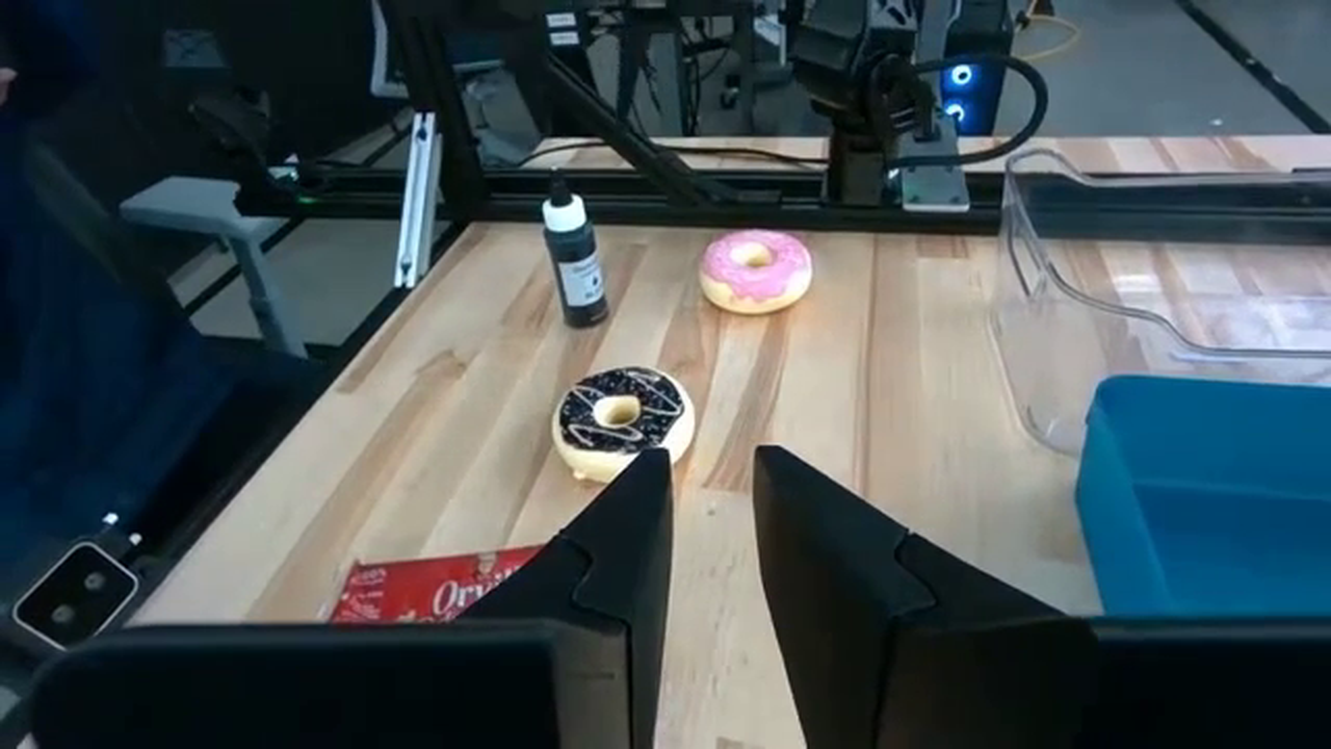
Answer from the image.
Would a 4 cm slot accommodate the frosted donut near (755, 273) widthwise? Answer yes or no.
No
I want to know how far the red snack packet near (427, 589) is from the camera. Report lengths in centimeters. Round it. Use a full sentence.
From the lens, the red snack packet near (427, 589) is about 33 cm away.
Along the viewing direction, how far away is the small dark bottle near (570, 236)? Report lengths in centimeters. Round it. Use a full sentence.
In camera coordinates, the small dark bottle near (570, 236) has a depth of 45 cm.
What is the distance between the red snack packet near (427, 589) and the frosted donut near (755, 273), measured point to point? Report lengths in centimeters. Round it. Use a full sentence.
From the red snack packet near (427, 589) to the frosted donut near (755, 273) it is 30 cm.
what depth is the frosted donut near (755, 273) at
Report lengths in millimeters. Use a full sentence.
The depth of the frosted donut near (755, 273) is 488 mm.
